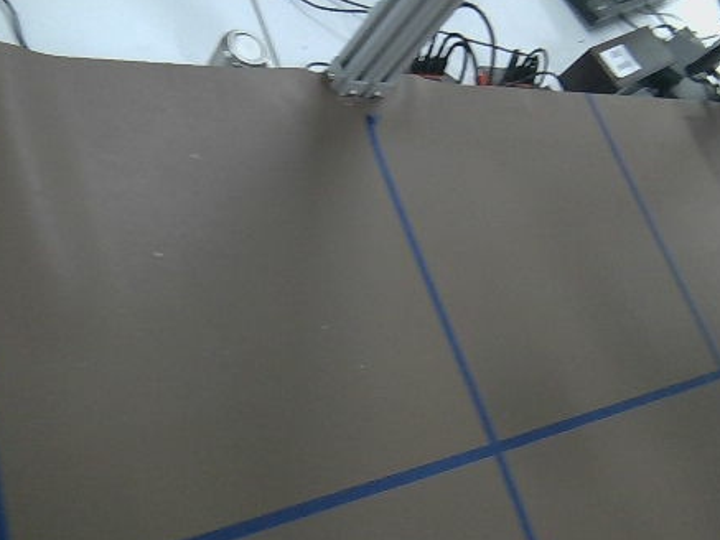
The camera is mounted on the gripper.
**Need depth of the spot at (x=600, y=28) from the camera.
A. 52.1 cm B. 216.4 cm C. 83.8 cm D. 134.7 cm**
D

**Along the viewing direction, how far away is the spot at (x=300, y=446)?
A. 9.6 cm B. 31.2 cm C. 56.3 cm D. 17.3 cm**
C

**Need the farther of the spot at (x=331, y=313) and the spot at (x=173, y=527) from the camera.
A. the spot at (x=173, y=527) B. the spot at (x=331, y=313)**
B

